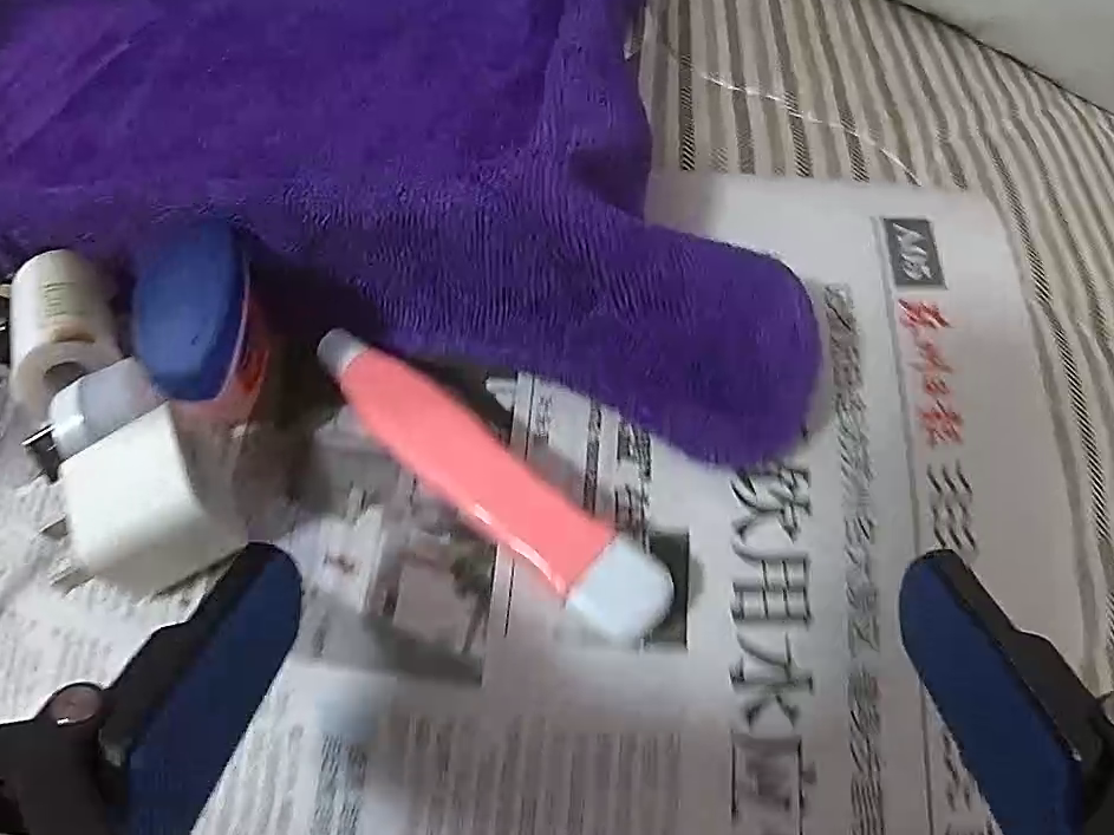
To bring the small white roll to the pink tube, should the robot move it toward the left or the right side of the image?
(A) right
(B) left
A
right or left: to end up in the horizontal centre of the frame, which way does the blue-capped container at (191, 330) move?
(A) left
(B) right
B
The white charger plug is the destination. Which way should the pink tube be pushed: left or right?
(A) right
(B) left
B
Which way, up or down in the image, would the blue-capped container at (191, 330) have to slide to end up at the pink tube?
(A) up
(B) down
B
